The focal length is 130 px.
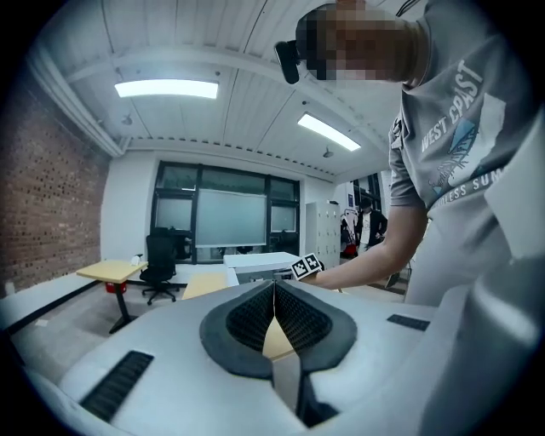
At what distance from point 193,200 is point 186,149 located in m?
1.09

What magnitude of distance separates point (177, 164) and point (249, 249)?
8.801ft

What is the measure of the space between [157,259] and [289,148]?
3360 mm

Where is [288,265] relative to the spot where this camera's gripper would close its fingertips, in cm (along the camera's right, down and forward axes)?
(7.5, 22.0, 58.5)

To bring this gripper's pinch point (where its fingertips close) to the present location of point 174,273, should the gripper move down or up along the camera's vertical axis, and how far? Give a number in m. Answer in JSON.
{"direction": "down", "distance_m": 0.910}

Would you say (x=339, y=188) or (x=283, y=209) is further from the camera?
(x=339, y=188)

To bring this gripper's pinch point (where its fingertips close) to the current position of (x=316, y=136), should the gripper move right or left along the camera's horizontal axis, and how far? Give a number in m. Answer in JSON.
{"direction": "right", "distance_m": 0.807}

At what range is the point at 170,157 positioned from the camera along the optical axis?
2.18 meters

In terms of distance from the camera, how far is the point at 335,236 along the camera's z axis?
10.484ft

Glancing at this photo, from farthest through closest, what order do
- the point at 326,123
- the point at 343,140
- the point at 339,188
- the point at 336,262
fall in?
the point at 339,188
the point at 336,262
the point at 343,140
the point at 326,123

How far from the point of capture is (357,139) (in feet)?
6.63

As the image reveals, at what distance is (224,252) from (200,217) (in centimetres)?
96.2

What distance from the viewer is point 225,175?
116.46 inches

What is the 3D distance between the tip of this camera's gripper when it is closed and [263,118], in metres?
2.34

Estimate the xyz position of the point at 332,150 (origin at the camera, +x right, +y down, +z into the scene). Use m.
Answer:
(1.314, -1.494, 2.524)

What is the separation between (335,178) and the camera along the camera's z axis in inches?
153.13

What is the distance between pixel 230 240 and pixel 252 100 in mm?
2718

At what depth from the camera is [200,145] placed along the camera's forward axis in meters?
2.27

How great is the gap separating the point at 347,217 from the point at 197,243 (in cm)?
418.5

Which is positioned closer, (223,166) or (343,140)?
(343,140)

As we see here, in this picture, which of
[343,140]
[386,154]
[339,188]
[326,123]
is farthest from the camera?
[339,188]

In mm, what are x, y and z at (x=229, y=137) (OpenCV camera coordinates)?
(-868, -1570, 2212)

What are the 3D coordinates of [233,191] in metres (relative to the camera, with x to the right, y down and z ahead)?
(-0.978, -0.637, 3.029)

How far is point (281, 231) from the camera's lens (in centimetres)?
343.1

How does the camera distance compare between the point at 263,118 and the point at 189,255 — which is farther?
the point at 189,255

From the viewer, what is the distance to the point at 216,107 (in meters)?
1.46

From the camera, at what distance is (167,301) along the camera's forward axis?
1501 millimetres
